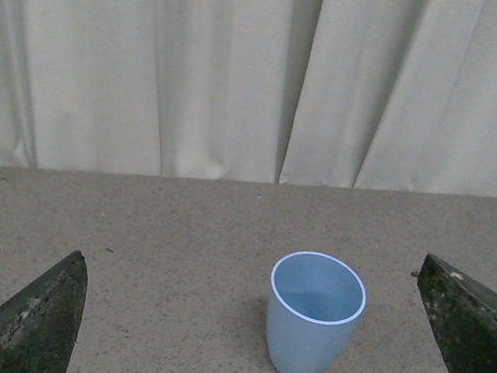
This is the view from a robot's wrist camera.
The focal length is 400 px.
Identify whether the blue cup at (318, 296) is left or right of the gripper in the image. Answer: right
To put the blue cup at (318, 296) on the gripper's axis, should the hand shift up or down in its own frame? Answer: down
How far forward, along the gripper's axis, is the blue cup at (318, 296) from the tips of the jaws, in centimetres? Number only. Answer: 20.1
